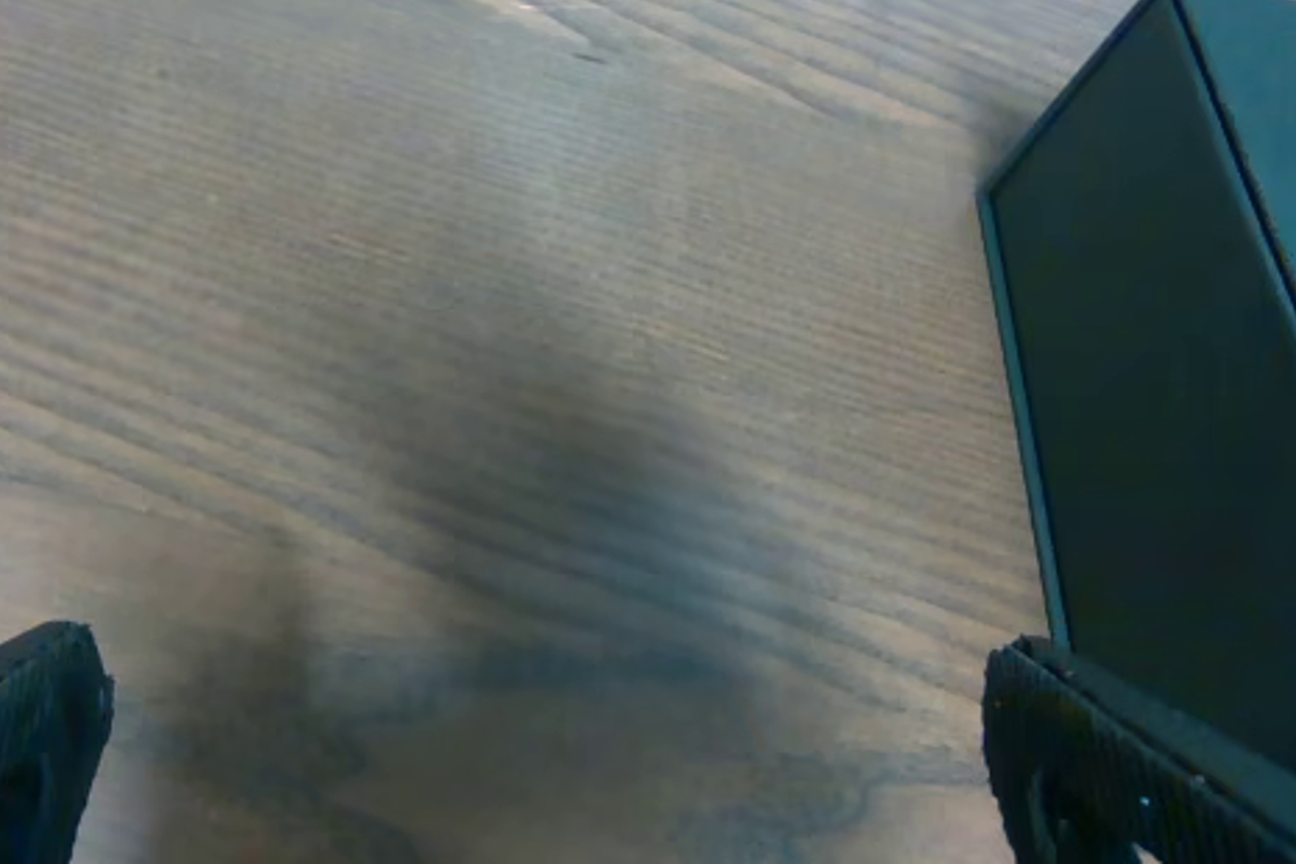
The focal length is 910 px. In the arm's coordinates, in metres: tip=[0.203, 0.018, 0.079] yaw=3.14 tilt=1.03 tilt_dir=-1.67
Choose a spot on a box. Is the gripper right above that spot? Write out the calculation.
Box: pixel (1208, 207)
Going straight down, the gripper lands at: (465, 794)
Error right in the image ≈ 0.141 m
Error up in the image ≈ 0.106 m
Image right, in the arm's axes = (cos(yaw), sin(yaw)) = (cos(3.14), sin(3.14)) = (-1.000, 0.002)
Image up, in the arm's axes = (-sin(yaw), cos(yaw)) = (-0.002, -1.000)
Move = error right × image right + error up × image up = 0.141 × (-1.000, 0.002) + 0.106 × (-0.002, -1.000) = (-0.141, -0.106) m
Target = tip + move = (0.203, 0.018) + (-0.141, -0.106) = (0.062, -0.088) m
Distance to move = √((-0.141)² + (-0.106)²) = 0.176 m
Lined up (within 0.02 m)? 0.176 ≥ 0.02, so no
